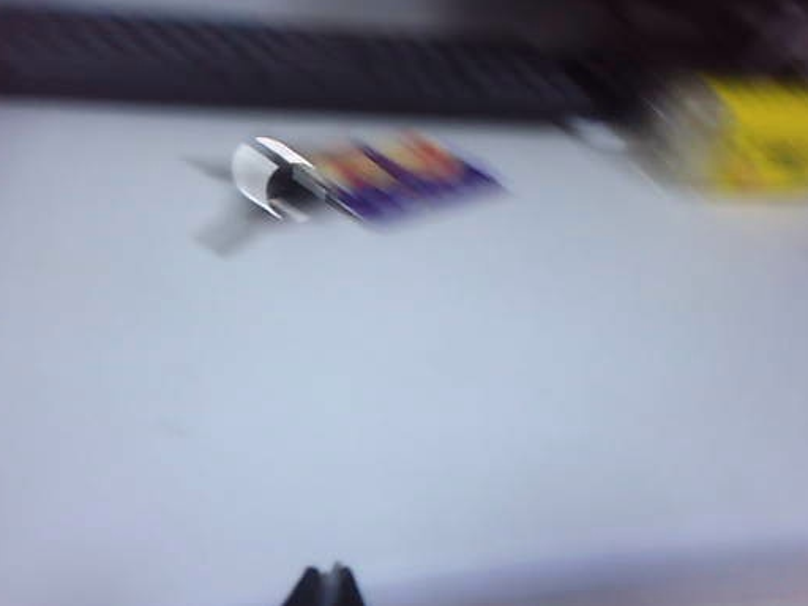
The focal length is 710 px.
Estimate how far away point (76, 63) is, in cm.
41.4
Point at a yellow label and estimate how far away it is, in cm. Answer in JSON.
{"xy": [786, 141], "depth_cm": 41.7}
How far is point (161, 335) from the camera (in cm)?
26.9
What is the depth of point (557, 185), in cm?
42.8
